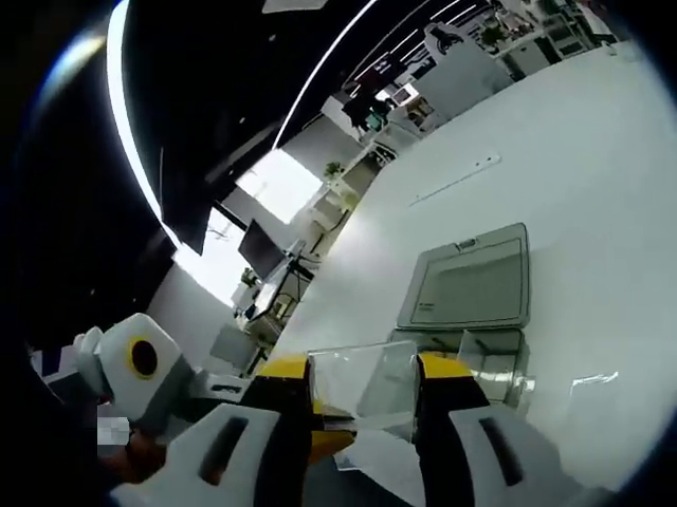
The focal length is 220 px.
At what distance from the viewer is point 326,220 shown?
4733mm

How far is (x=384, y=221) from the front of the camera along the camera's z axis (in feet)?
2.227

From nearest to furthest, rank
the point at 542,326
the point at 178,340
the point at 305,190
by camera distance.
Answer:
the point at 542,326 → the point at 178,340 → the point at 305,190

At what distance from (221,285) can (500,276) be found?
4554 mm

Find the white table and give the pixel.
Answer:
(592, 191)

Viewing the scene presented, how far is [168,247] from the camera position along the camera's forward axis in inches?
131.20

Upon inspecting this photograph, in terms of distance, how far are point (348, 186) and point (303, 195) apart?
59.64 inches

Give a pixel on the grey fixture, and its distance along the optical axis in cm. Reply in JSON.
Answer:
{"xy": [471, 283], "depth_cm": 22.7}

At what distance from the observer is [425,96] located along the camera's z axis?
2.920ft

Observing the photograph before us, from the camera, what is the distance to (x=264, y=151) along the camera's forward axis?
15.107ft

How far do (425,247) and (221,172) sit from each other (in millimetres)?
4692

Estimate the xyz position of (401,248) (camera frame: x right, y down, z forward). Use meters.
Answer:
(0.098, -0.018, 0.483)

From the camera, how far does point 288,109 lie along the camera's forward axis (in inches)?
154.56

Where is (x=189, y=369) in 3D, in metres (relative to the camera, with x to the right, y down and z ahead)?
(-0.127, 0.085, 0.118)

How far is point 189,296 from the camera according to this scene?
3.438m

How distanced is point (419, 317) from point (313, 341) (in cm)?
35.3

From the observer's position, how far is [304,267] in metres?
1.090

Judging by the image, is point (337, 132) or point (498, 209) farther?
point (337, 132)

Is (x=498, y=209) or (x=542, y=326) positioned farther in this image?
(x=498, y=209)
